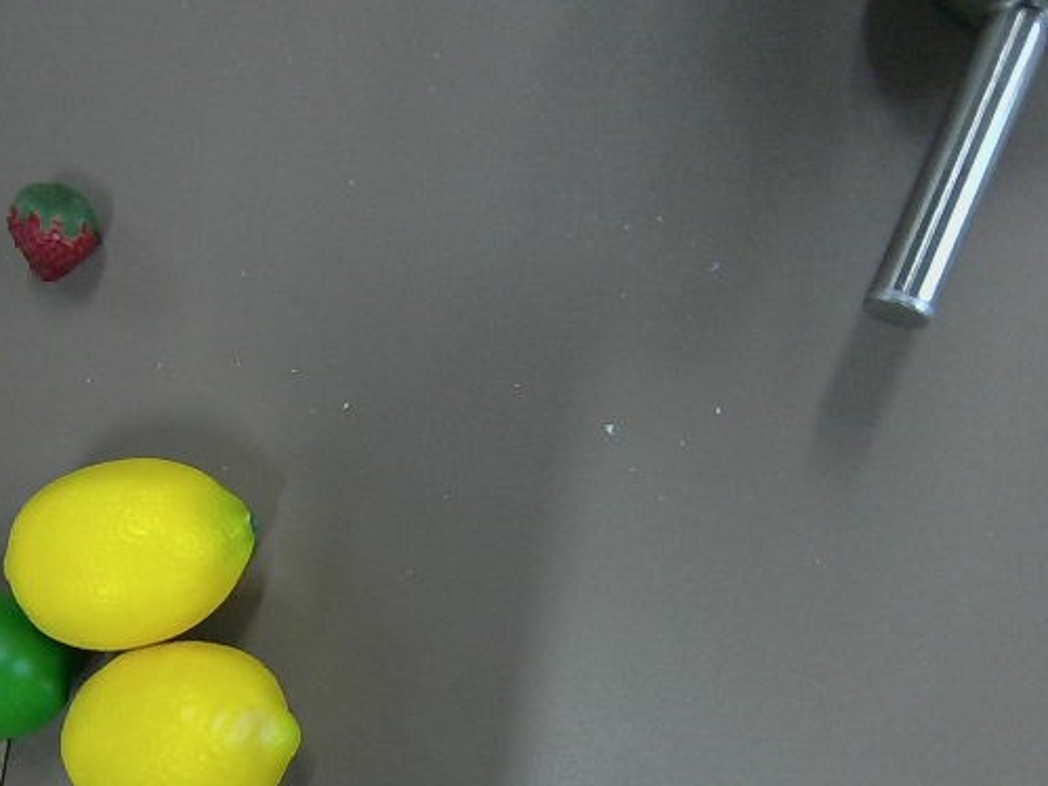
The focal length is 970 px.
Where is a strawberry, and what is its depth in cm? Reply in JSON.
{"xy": [53, 221], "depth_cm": 35.8}
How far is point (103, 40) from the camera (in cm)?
38.1
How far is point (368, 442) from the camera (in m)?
0.363
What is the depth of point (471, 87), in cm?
35.1
